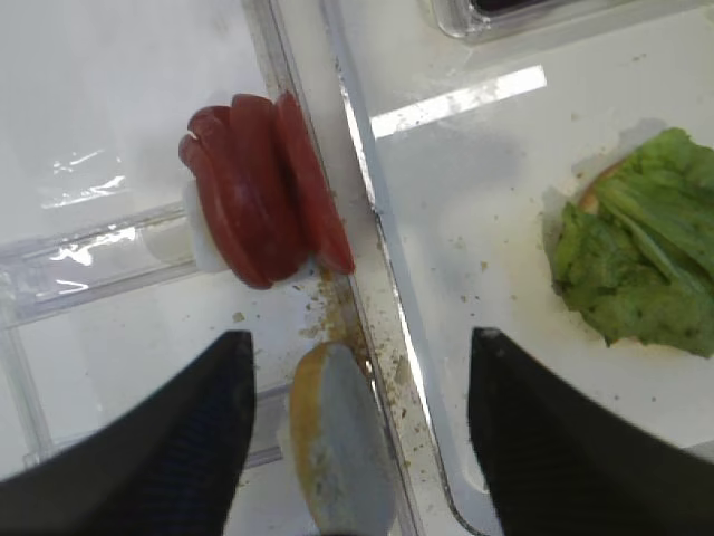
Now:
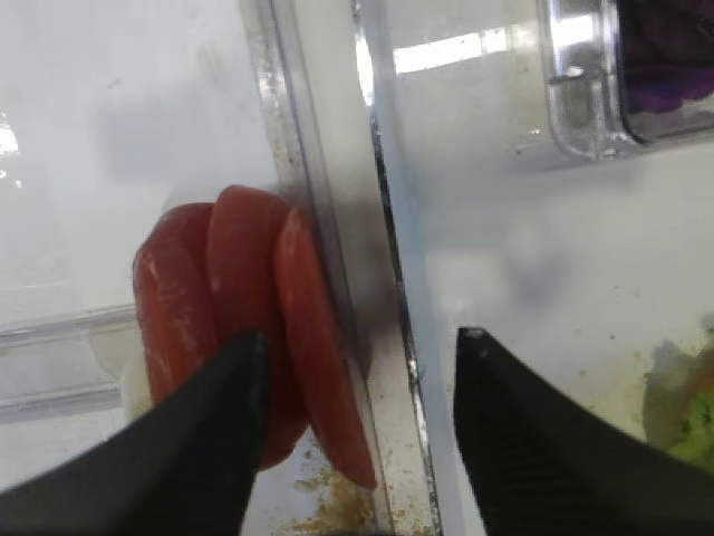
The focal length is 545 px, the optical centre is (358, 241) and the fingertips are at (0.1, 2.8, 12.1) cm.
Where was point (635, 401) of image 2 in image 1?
[536, 233]
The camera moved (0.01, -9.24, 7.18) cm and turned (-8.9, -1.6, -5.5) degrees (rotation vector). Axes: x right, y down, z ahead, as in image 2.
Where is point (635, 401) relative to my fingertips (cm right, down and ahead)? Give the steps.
In image 1: (536, 233)
Lens distortion: small
With the camera's turn undone = (536, 233) rotated by (8.9, 1.6, 5.5) degrees = (559, 165)
Parallax in y = 165 - 401 = -236 px
Pixels from centre = 165 - 241 = -76 px
Depth = (focal length × move down - pixels from centre × move ahead) / parallax = (545 × (-9.24) - (-76) × 7.18) / (-236) = (-5035.8 - (-545.68)) / (-236) = -4490.12 / (-236) = 19.0 cm
Right of the camera ≈ 9.5 cm
Down from the camera ≈ 5.5 cm
From the fingertips = (right, down, depth) - fingertips = (9.5, 5.5, 19.0) - (0.1, 2.8, 12.1) = (9.4, 2.7, 6.9) cm
Between the fingers? no
